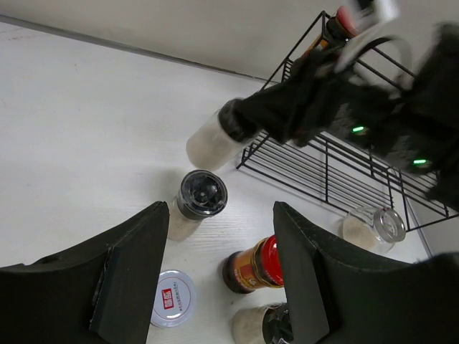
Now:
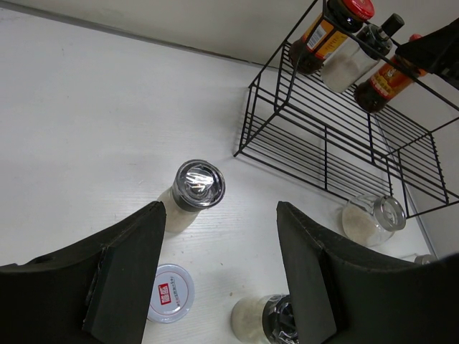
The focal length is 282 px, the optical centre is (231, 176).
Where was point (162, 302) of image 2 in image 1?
[165, 307]
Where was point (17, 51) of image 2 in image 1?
[34, 66]
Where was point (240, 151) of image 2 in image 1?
[243, 163]
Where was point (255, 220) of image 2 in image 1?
[257, 230]
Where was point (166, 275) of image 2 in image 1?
[169, 281]
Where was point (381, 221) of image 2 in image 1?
[381, 233]
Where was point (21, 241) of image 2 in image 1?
[31, 245]
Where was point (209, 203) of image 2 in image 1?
[211, 211]
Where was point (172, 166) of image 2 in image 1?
[177, 177]
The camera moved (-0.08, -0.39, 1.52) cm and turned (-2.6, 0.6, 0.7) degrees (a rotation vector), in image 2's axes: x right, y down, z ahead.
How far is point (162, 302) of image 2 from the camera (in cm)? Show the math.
In image 1: (165, 307)
Lens distortion: small
Corrected for the turn = (165, 307) rotated by (2.6, -0.6, -0.7) degrees = (165, 293)
Disparity in y = 293 - 302 = -9 px, too small to triangulate
Depth by eye ≈ 29.4 cm
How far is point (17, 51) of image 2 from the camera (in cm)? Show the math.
In image 1: (34, 66)
Lens distortion: small
Corrected for the turn = (34, 66) rotated by (2.6, -0.6, -0.7) degrees = (24, 53)
Disparity in x = 24 - 17 = 7 px, too small to triangulate
Depth by eye ≈ 43.0 cm
